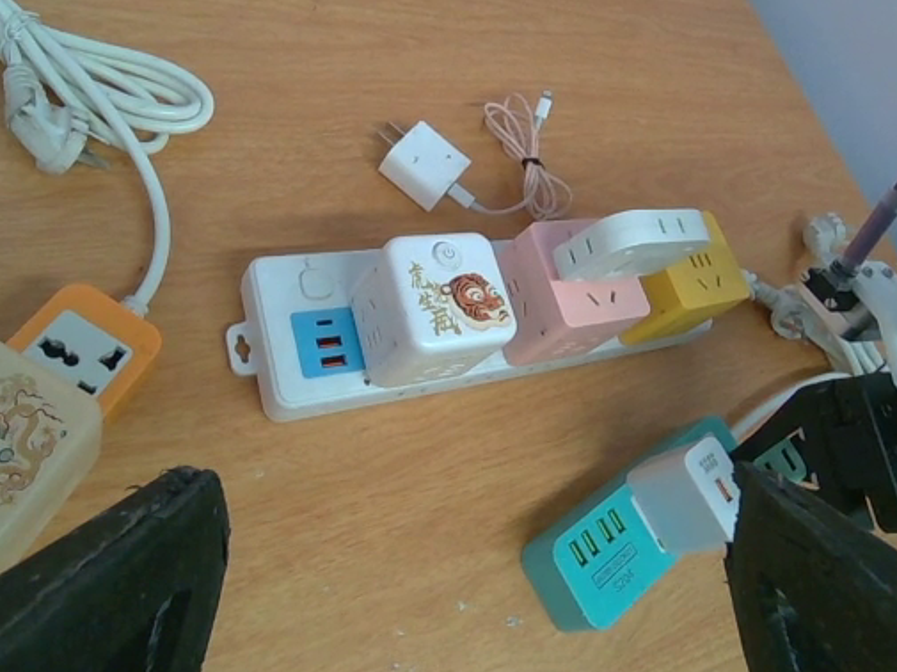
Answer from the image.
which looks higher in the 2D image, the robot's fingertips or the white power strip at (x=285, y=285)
The white power strip at (x=285, y=285).

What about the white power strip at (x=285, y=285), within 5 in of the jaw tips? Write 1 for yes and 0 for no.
0

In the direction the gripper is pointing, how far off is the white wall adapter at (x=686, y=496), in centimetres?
Approximately 19.1 cm.

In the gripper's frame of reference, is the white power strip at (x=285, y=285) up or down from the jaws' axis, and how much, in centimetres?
8.9 cm down.

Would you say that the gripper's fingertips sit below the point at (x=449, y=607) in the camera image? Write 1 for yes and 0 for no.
0.

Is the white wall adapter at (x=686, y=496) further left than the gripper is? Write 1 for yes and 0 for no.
0

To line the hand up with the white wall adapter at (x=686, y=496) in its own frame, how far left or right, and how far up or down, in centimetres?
10.4 cm right and 18.5 cm down.

